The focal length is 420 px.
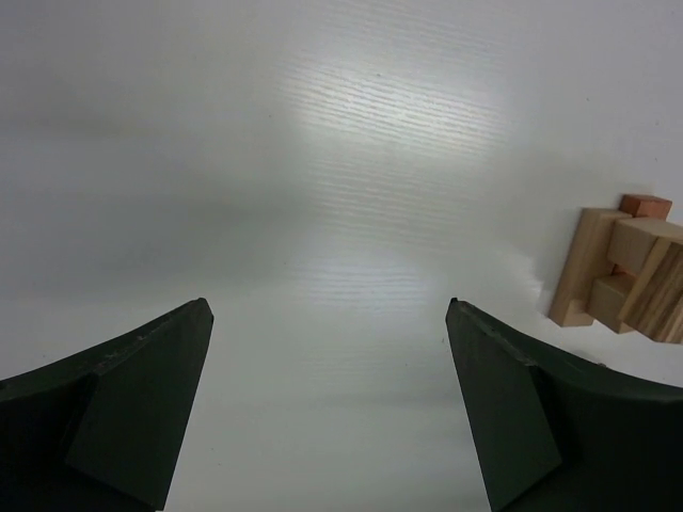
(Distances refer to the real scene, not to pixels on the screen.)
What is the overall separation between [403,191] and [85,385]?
0.672ft

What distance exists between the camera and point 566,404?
0.069 meters

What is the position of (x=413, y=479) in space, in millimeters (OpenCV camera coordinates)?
(59, 193, 360)

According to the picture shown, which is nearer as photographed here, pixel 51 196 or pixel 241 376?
pixel 51 196

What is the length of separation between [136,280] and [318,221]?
109mm

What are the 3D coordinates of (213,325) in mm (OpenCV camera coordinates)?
(-81, 43, 257)

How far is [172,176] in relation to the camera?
219 millimetres

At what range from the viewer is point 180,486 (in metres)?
0.301

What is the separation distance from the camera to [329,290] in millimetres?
267

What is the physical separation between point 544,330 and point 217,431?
258mm

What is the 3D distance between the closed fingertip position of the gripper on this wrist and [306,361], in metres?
0.146

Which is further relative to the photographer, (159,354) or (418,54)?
(418,54)

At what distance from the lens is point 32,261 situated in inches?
8.58

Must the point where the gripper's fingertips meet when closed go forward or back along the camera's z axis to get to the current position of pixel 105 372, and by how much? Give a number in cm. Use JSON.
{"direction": "back", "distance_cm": 6.5}

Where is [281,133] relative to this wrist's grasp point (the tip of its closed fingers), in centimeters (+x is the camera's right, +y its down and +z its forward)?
(-2.8, -8.4, 7.4)

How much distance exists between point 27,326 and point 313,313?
0.162 meters

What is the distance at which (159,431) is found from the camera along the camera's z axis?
108 millimetres

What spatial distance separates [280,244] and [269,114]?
73mm

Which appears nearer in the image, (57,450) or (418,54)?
(57,450)

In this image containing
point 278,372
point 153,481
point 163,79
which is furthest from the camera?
point 278,372

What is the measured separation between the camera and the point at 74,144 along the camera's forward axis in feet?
0.663

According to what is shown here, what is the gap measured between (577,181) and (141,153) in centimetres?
27.1

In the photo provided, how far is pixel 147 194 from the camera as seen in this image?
0.718 ft

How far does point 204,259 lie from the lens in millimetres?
240

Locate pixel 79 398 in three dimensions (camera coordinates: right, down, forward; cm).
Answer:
(-4.9, 2.6, 7.6)

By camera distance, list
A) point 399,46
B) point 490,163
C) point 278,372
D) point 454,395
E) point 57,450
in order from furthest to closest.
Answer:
point 454,395
point 278,372
point 490,163
point 399,46
point 57,450

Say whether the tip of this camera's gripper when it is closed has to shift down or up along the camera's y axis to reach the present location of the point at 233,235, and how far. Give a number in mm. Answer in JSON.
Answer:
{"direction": "up", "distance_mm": 31}
